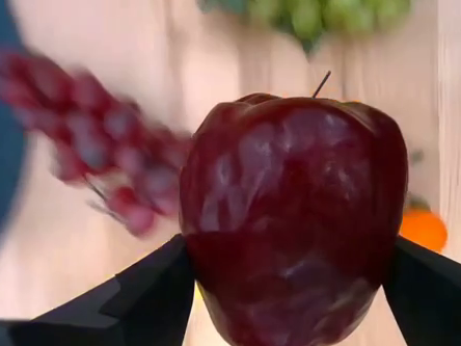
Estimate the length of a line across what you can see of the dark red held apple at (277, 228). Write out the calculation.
Physical span ≈ 5.6 cm
Opposite edges: (182, 219), (393, 241)
Span in the image = √((393 - 182)² + (241 - 219)²) = 212 px
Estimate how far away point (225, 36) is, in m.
0.229
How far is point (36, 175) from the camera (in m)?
0.228
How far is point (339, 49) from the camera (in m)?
0.232
